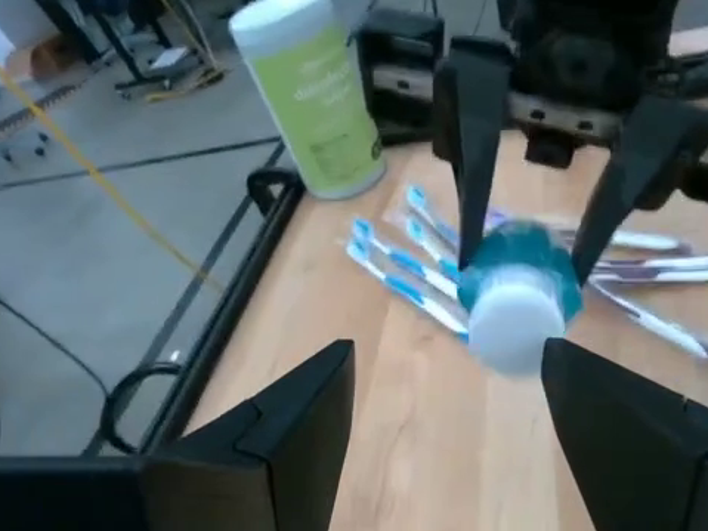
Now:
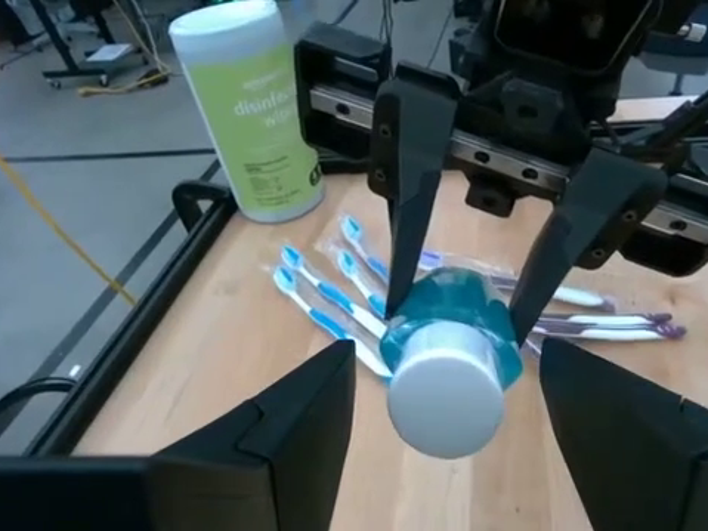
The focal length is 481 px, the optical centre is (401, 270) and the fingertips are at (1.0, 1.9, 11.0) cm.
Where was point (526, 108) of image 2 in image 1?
[577, 64]
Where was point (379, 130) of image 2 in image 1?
[439, 103]
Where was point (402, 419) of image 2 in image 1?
[481, 352]
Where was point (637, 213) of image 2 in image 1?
[692, 153]
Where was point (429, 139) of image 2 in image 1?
[486, 105]
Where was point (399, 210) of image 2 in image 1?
[464, 174]
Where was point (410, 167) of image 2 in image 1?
[470, 133]
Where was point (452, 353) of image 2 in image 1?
[521, 291]
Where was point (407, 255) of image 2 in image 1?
[473, 214]
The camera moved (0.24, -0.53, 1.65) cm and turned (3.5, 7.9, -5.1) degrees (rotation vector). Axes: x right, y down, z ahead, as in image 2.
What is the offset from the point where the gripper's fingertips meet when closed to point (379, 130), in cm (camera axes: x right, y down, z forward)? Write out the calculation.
Match in image 1: (439, 103)
Lens distortion: small
Corrected for the turn = (439, 103) rotated by (-3.5, -7.9, 5.1) degrees = (386, 137)
Disparity in x = 386 - 379 = 7 px, too small to triangulate
Depth by eye: about 18.5 cm
Right of the camera = (x - centre x) * depth / focal length = (379 - 401) * 18.5 / 481 = -0.8 cm
Down from the camera = (y - centre y) * depth / focal length = (130 - 270) * 18.5 / 481 = -5.4 cm
From the fingertips = (right, down, depth) - fingertips = (-0.8, -5.4, 18.5) - (1.0, 1.9, 11.0) = (-1.8, -7.3, 7.5) cm
Is that point where the fingertips would close? no
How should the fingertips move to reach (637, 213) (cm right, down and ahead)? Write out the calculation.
Match in image 1: (692, 153)
Lens distortion: too large to triangulate
Depth by eye: about 17.4 cm
Right of the camera = (x - centre x) * depth / focal length = (637 - 401) * 17.4 / 481 = 8.5 cm
Down from the camera = (y - centre y) * depth / focal length = (213 - 270) * 17.4 / 481 = -2.1 cm
From the fingertips = (right, down, depth) - fingertips = (8.5, -2.1, 17.4) - (1.0, 1.9, 11.0) = (7.5, -4.0, 6.4) cm
Is that point where the fingertips would close? no
